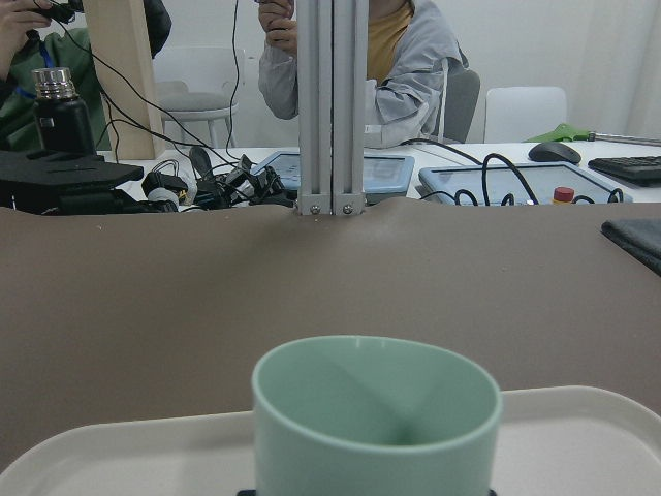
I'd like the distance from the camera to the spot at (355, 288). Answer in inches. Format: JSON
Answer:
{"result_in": 14.4}
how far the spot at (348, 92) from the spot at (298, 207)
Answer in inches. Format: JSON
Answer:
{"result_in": 4.9}
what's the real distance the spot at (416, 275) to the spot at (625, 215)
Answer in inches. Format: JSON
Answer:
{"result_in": 10.6}
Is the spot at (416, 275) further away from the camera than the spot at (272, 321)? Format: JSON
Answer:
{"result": true}
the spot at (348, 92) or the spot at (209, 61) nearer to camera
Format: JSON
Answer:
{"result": "spot at (348, 92)"}
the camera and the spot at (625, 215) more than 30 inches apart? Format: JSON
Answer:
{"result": false}
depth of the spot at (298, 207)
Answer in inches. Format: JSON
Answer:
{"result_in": 19.5}
